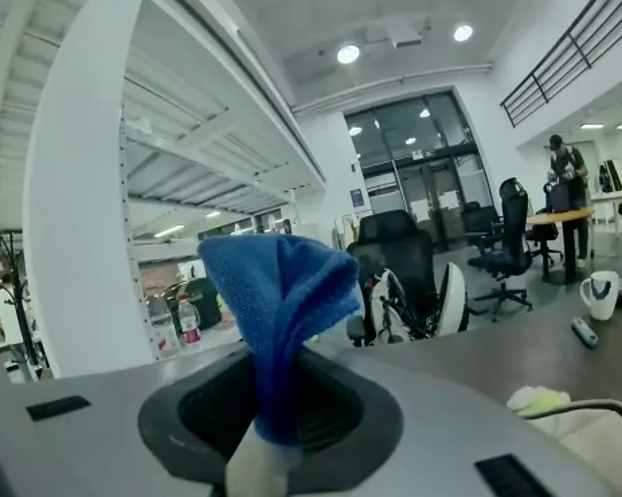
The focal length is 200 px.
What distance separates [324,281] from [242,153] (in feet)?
10.63

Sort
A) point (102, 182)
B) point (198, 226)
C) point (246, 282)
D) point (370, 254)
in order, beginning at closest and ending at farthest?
point (246, 282)
point (102, 182)
point (370, 254)
point (198, 226)

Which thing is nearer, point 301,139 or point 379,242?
point 379,242

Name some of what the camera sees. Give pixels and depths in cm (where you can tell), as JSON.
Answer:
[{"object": "cloth", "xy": [278, 300], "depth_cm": 9.1}, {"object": "backpack", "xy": [611, 426]}]

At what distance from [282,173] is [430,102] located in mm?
4855

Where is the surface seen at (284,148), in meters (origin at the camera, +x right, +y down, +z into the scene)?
(-0.332, -1.356, 2.541)

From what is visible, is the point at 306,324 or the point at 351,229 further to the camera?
the point at 351,229

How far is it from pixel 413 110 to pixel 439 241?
12.013ft

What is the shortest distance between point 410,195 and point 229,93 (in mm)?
5124

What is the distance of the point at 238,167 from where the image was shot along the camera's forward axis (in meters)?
3.19

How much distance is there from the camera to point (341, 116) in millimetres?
5116

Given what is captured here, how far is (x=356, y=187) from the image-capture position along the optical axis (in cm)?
518.8

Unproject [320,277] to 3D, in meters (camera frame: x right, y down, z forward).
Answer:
(0.005, 0.014, 0.099)

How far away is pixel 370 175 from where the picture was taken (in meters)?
5.39

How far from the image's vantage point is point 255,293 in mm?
90

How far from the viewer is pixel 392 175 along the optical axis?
525.6 cm

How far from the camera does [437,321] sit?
0.78 meters

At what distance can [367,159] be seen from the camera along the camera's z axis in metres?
5.37
